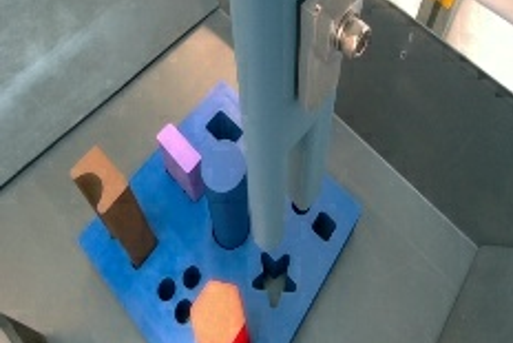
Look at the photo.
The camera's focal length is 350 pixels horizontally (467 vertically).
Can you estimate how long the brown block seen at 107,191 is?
In real life, the brown block seen at 107,191 is about 10.5 cm long.

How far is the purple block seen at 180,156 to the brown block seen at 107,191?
The purple block seen at 180,156 and the brown block seen at 107,191 sit about 8.7 cm from each other.

